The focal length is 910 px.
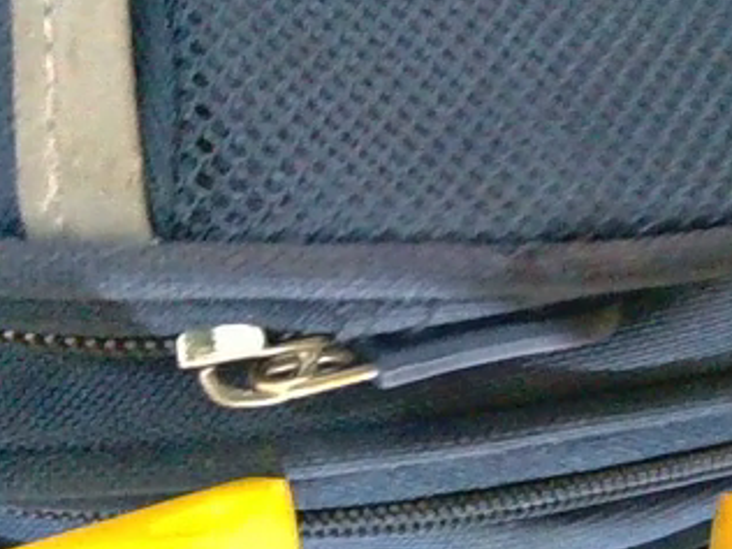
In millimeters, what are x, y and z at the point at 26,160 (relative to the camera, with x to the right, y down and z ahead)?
(-30, -10, 84)

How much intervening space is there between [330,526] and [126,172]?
0.173ft

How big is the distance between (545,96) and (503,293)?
2.0cm

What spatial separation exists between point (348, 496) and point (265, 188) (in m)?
0.044

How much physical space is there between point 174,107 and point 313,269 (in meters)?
0.021

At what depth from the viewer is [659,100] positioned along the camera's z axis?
87 mm

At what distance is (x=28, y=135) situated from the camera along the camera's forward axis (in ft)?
0.278

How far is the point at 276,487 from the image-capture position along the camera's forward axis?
9.7cm

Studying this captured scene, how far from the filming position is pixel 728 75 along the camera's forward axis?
87 mm

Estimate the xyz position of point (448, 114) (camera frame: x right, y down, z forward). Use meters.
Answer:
(0.008, -0.015, 0.086)

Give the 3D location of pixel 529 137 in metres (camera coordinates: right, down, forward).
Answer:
(0.016, -0.013, 0.086)

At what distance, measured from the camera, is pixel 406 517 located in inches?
4.52

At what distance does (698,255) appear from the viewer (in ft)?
0.277

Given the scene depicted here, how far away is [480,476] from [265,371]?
0.110 ft

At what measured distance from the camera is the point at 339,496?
112mm

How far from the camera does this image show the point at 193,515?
0.261 feet

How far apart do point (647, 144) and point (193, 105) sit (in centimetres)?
4.4

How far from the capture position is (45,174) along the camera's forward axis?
0.276 ft
